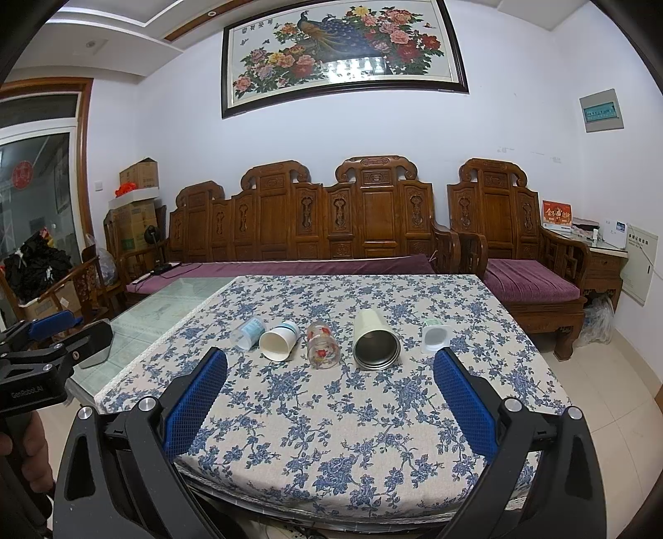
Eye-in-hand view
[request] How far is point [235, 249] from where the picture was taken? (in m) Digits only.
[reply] 1.78
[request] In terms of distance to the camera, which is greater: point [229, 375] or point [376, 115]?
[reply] point [376, 115]
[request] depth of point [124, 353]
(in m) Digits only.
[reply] 0.53
